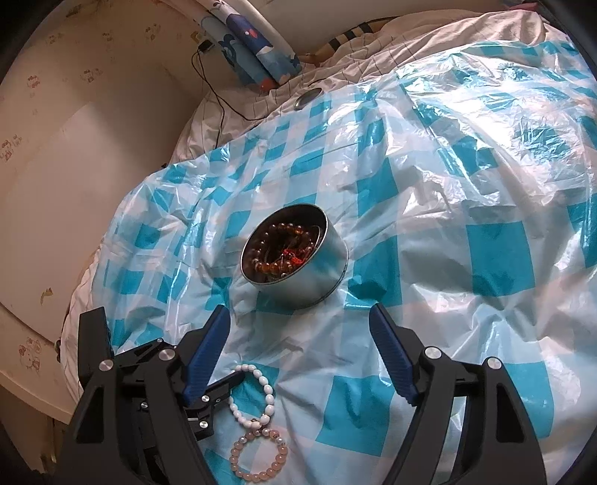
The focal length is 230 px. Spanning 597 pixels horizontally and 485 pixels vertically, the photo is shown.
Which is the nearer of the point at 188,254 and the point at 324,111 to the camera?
the point at 188,254

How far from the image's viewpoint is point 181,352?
0.073 metres

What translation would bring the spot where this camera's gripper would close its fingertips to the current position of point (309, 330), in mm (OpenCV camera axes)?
(7, 32, 58)

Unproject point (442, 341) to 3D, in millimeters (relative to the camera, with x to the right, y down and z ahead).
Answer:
(94, 60, 121)

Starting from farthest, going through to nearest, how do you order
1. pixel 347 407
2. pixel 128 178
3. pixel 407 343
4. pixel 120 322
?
1. pixel 128 178
2. pixel 120 322
3. pixel 347 407
4. pixel 407 343

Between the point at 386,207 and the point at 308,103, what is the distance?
516 millimetres

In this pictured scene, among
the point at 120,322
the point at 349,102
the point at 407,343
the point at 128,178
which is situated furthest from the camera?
the point at 128,178

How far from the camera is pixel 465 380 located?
58mm

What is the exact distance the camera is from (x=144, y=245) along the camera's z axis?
0.427 metres

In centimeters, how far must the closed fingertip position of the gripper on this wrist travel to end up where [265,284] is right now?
7.0

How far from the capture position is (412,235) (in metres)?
0.163

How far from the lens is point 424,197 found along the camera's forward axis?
0.564 ft

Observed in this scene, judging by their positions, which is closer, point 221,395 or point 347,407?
point 347,407

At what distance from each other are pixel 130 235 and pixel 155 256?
81mm

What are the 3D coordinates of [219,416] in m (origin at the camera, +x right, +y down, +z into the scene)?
(-0.082, 0.170, 0.177)

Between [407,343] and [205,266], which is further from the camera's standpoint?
[205,266]

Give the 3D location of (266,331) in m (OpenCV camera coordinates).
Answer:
(-0.033, 0.080, 0.217)

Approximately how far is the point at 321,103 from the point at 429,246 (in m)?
0.485

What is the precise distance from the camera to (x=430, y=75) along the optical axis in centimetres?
26.6

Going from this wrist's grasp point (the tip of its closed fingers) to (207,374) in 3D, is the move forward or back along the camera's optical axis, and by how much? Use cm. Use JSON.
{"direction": "back", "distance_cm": 5.1}

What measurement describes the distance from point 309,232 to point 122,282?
412 mm

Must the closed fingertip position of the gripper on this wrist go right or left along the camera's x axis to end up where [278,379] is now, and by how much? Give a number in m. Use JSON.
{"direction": "left", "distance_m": 0.020}

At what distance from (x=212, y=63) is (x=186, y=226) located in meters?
0.899

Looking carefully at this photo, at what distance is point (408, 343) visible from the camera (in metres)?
0.080

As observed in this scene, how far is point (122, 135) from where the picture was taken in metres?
0.663

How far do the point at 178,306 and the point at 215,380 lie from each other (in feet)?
0.477

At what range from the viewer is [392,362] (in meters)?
0.083
